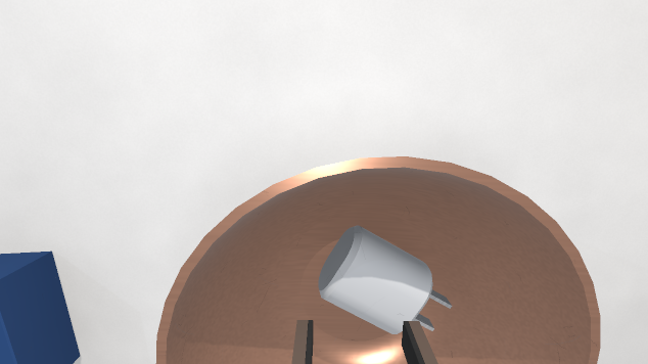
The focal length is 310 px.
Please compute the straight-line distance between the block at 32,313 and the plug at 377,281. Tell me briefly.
It comes to 0.144 m.
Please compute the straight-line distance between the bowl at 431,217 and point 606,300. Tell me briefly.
It comes to 0.110 m.
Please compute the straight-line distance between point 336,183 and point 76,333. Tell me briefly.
It comes to 0.152 m.
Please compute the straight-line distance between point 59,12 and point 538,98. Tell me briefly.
It comes to 0.195 m.
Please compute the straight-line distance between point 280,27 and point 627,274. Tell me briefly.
It comes to 0.200 m.
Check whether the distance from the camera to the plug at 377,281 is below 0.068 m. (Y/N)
N
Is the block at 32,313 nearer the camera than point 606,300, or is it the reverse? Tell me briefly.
Should be the block at 32,313.
